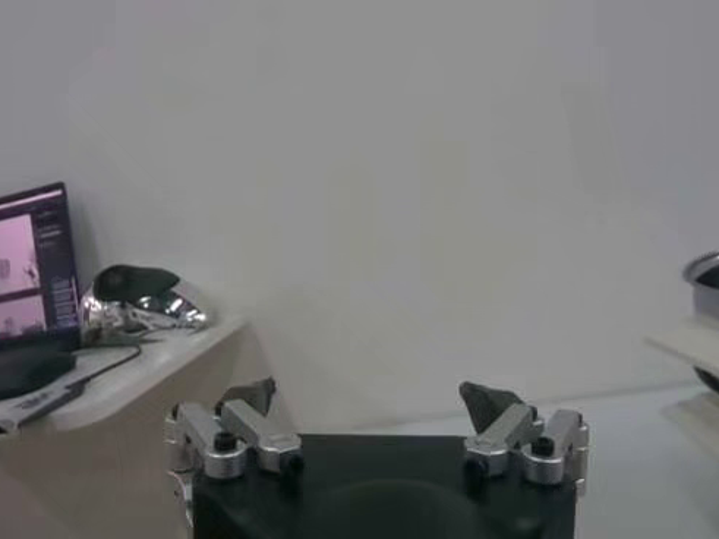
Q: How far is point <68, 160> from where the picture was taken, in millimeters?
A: 760 mm
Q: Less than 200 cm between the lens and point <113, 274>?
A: yes
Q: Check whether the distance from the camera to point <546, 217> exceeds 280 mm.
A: yes
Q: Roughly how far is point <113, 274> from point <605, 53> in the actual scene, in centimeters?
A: 73.5 cm
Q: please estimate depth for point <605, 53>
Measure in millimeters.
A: 624 mm
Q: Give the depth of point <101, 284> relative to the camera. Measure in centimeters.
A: 68.1 cm
